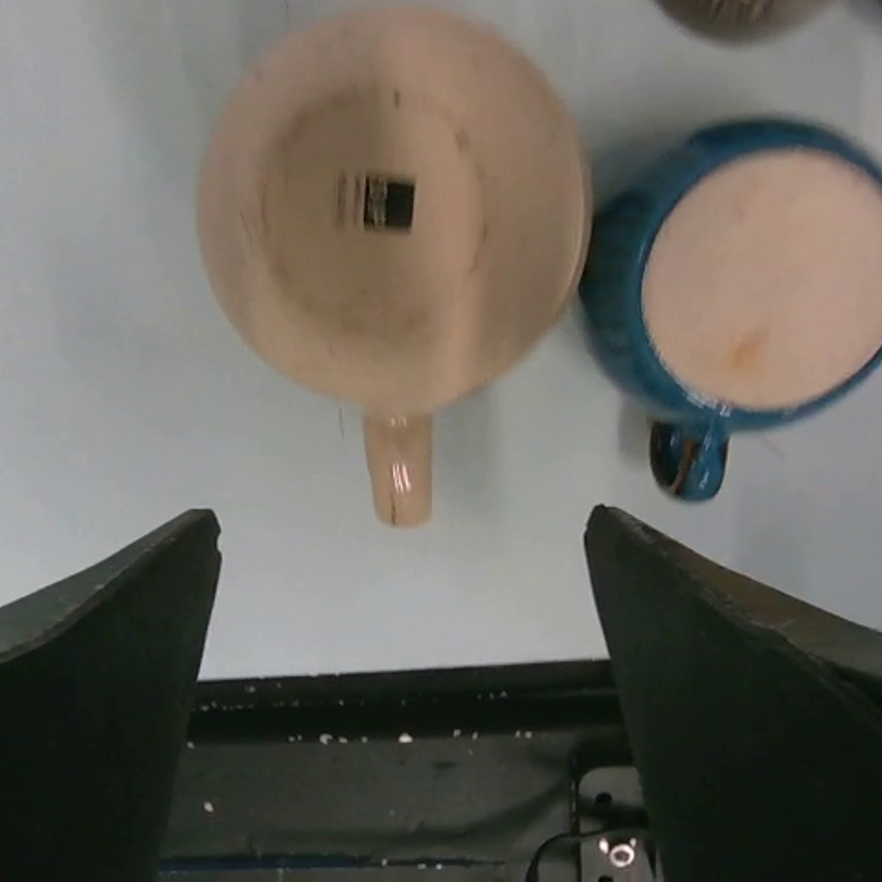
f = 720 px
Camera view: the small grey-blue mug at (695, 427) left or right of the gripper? right
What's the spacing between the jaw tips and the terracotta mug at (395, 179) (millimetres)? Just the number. 71
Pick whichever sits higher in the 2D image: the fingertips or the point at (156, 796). the fingertips
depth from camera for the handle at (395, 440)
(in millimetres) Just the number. 189
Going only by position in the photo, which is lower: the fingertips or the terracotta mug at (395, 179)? the fingertips
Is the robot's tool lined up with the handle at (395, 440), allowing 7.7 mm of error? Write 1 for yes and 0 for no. 0
